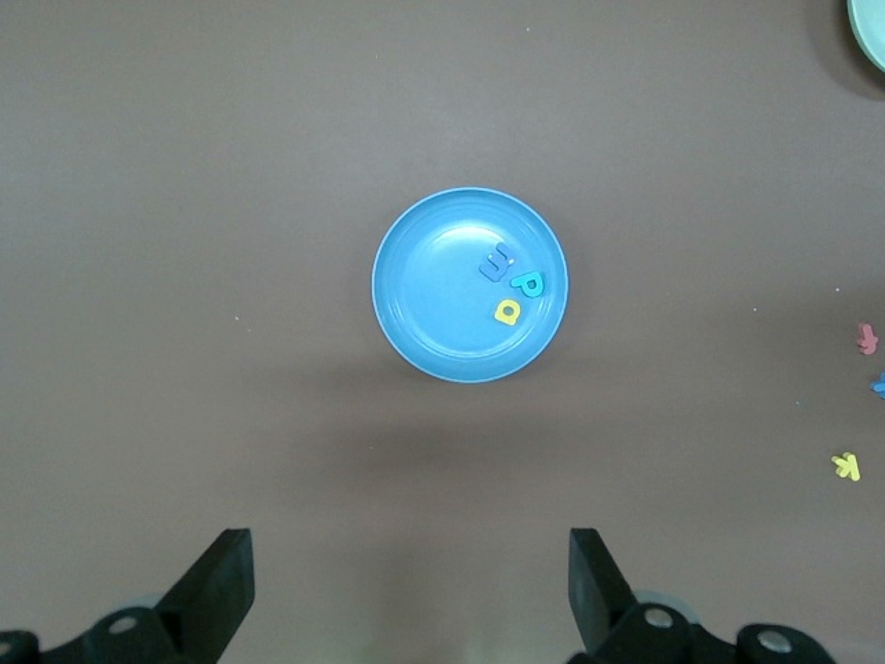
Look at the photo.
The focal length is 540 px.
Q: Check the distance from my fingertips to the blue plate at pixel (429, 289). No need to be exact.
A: 41cm
